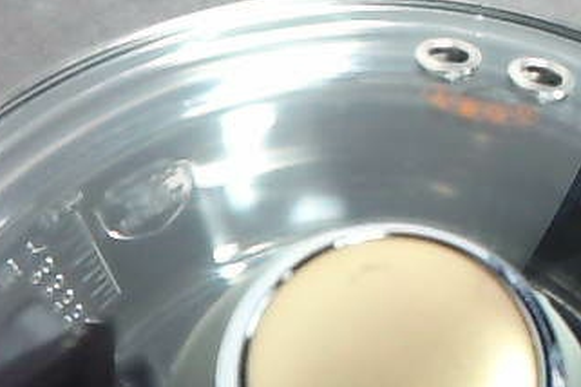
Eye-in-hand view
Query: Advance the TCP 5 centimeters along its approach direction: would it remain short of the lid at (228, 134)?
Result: Yes.
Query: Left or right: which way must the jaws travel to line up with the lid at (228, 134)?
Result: Left.
